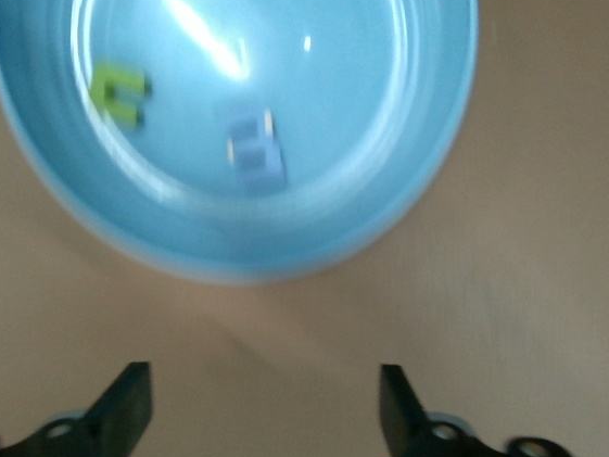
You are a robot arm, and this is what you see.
relative depth the point at [585, 192] wrt the green letter at pixel [101, 88] ... 3.3 centimeters
camera depth of the blue letter at pixel [255, 150] ... 20.0 centimeters
the point at [14, 20] distance to camera ... 17.0 centimeters
the point at [72, 30]-the point at [534, 216] closer to camera ... The point at [72, 30]
the point at [21, 106] observed depth ... 17.4 centimeters
camera range to the point at [7, 199] ... 20.4 centimeters
the point at [393, 89] depth ... 19.6 centimeters
